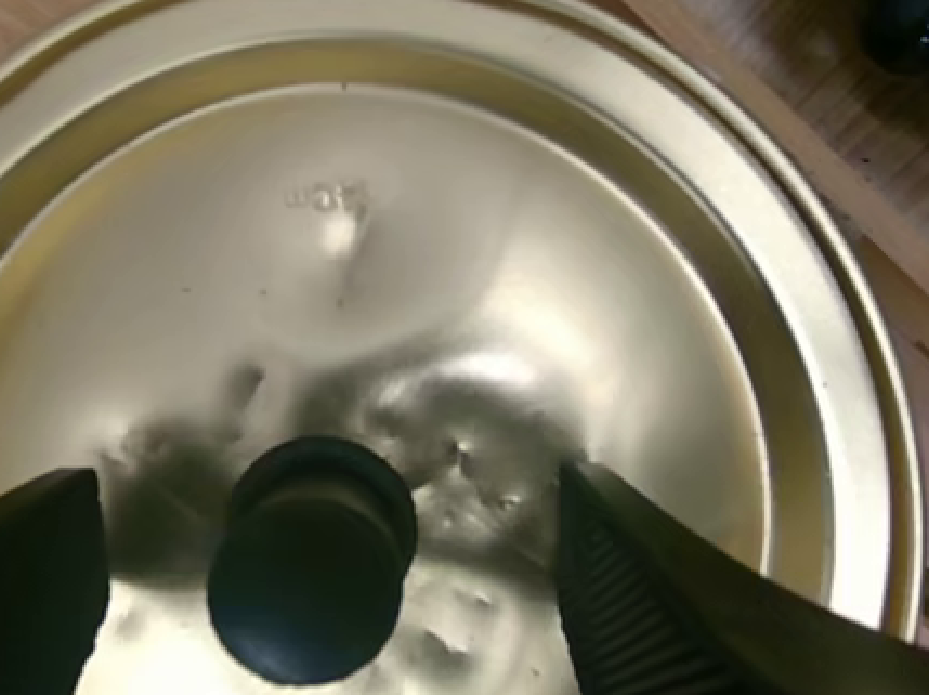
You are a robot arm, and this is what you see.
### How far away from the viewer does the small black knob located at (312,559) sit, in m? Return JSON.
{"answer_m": 0.11}

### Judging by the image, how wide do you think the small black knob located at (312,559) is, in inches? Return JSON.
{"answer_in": 1}

